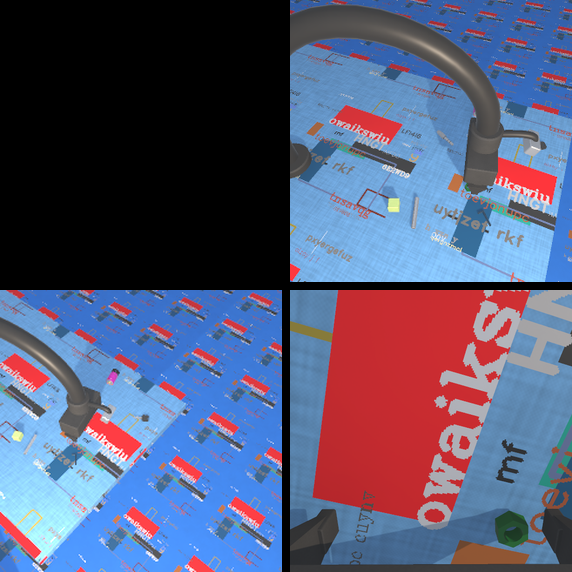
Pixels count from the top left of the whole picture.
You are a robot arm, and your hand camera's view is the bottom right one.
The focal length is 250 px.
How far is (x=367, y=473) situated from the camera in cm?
13.0

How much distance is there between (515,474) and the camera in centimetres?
12.8

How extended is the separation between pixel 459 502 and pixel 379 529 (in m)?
0.048

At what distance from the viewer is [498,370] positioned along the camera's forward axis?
110 millimetres

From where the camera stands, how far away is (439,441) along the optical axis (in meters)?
0.123

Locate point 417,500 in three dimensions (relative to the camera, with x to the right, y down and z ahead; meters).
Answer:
(-0.007, 0.038, 0.135)

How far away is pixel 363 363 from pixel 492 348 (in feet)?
0.186

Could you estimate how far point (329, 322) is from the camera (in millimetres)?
106

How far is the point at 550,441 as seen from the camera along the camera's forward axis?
0.397ft

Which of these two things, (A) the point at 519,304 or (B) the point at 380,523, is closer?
(A) the point at 519,304

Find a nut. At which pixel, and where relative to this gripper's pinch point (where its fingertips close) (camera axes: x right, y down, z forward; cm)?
(513, 534), offset (4.1, 1.3, 1.2)

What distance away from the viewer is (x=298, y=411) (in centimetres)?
11.9

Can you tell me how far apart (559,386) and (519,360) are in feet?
0.076

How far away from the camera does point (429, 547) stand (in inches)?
5.73

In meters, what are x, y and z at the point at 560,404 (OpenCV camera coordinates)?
(0.061, -0.013, 0.114)

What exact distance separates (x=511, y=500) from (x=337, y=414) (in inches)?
3.95
